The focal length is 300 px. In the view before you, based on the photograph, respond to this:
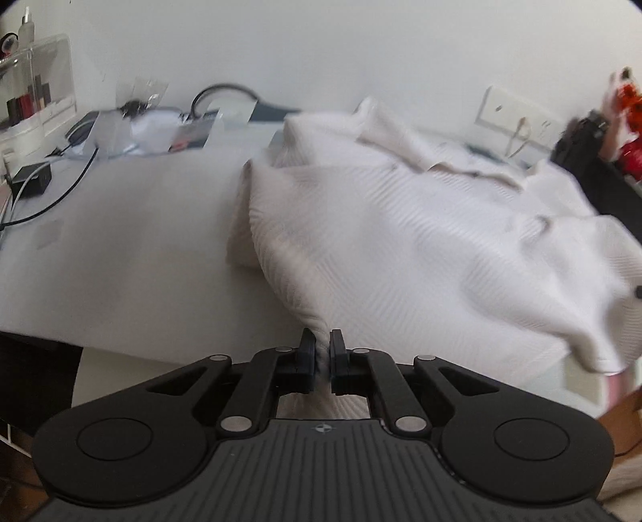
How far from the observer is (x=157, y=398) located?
0.210ft

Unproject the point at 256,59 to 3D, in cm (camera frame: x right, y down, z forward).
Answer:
(-12.5, -39.3, 46.2)

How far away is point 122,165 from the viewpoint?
35.0 centimetres

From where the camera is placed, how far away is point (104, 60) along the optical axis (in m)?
0.385

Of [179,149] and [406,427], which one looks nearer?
[406,427]

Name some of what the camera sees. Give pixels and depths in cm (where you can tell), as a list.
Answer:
- black cable [221,86]
- desk [120,241]: 25.2 cm
- white ribbed garment [401,241]

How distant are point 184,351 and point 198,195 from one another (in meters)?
0.197

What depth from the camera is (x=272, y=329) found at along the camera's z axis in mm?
222

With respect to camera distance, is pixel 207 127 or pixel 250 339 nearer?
pixel 250 339

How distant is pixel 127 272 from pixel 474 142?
72.5 cm

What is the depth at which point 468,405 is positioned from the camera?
63 mm

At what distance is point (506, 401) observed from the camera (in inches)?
2.40

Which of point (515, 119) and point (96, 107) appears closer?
point (96, 107)

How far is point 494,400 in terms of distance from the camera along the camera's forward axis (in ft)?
0.206

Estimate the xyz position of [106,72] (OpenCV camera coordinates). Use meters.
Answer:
(-0.461, -0.411, 0.408)

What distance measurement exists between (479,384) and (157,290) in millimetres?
239

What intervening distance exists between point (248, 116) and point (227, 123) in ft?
0.163

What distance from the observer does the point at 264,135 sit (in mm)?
452
